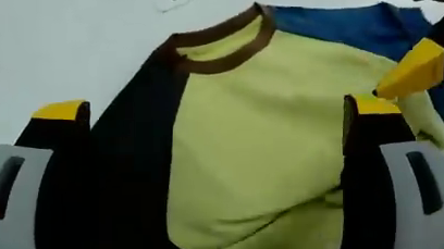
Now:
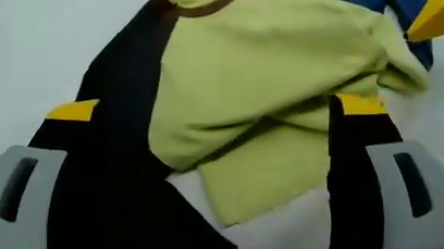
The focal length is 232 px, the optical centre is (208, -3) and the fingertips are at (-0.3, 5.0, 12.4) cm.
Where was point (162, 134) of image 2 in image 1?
[181, 222]
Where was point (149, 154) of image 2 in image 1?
[165, 240]
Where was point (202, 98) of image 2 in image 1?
[224, 181]
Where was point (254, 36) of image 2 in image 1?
[276, 100]
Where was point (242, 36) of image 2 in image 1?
[263, 100]
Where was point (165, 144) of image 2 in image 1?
[185, 232]
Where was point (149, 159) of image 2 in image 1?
[166, 242]
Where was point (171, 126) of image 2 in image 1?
[190, 215]
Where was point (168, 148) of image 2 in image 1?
[187, 237]
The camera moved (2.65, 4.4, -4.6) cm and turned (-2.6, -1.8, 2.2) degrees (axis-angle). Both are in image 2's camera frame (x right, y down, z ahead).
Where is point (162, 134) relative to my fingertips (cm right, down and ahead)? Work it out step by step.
Match in image 1: (181, 222)
Lens distortion: too large to triangulate
Depth by eye ~ 15.1 cm
Right of the camera ~ -3.4 cm
Down from the camera ~ 10.3 cm
From the fingertips = (right, down, depth) - fingertips = (-3.4, 10.3, 15.1) - (-0.3, 5.0, 12.4) = (-3.1, 5.3, 2.7) cm
Between the fingers? no
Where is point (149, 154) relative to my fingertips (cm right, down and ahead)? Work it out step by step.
Match in image 1: (165, 240)
Lens distortion: too large to triangulate
Depth by eye ~ 14.4 cm
Right of the camera ~ -4.5 cm
Down from the camera ~ 12.1 cm
From the fingertips = (right, down, depth) - fingertips = (-4.5, 12.1, 14.4) - (-0.3, 5.0, 12.4) = (-4.2, 7.1, 2.0) cm
Between the fingers? no
